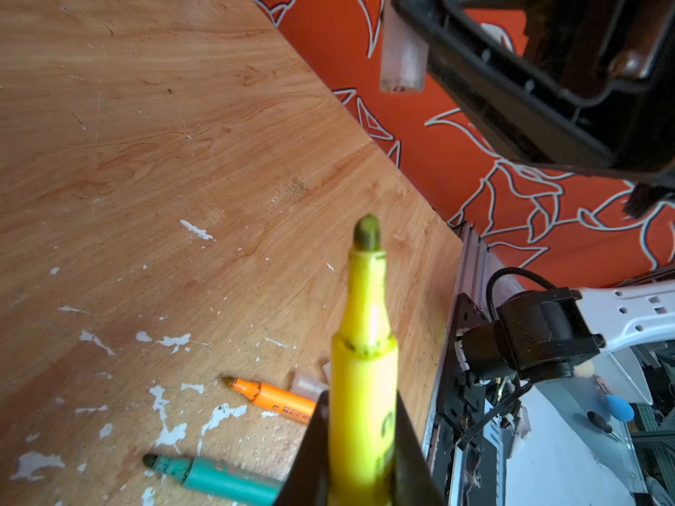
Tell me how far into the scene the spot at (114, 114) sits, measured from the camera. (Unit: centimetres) Looks like 26.3 centimetres.
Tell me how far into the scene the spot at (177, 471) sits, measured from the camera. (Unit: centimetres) Looks like 17.8 centimetres.
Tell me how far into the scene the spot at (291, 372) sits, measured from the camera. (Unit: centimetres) Looks like 25.2 centimetres.
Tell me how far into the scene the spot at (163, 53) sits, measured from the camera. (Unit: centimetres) Looks like 32.8 centimetres.
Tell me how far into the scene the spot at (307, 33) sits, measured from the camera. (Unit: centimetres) Looks like 56.2 centimetres.
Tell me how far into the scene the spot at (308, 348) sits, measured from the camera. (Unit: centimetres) Looks like 27.0 centimetres.
